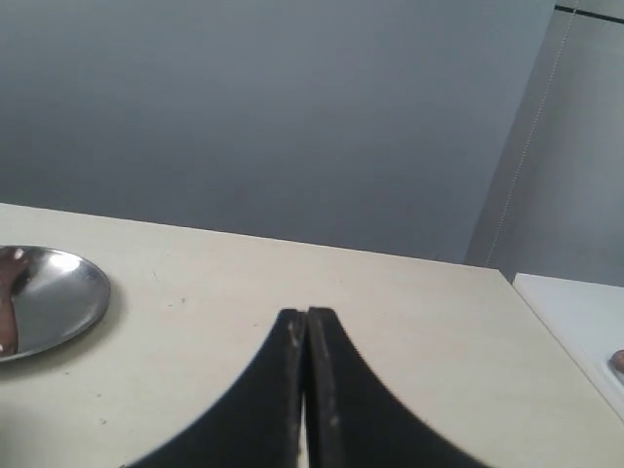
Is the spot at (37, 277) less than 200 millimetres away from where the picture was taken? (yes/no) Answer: No.
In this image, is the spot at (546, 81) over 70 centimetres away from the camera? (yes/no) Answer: Yes.
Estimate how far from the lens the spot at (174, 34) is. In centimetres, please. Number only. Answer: 80.5
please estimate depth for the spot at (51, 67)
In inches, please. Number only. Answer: 32.0
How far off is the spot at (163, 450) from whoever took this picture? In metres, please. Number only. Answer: 0.062
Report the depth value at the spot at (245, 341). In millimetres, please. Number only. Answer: 478
